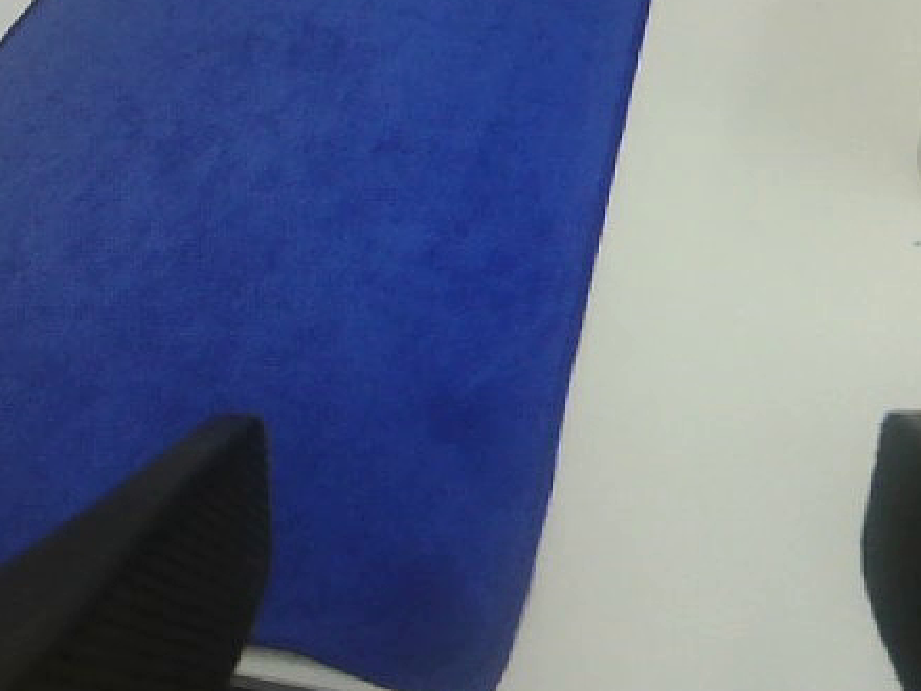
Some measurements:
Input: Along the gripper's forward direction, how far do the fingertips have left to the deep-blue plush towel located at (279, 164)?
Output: Around 36.5cm.
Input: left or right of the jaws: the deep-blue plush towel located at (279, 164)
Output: Left.
